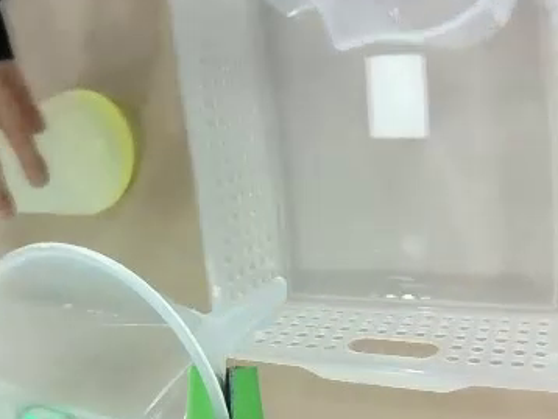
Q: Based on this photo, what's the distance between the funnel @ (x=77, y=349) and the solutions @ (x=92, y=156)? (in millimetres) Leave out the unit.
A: 315
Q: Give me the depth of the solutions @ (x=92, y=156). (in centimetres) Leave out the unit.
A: 46.1
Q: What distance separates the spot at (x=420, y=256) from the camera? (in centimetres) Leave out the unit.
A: 35.3
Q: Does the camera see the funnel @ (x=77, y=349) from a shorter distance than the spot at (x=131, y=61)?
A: yes
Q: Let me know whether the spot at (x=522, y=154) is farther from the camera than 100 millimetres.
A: yes
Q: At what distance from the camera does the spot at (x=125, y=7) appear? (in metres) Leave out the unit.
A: 0.417
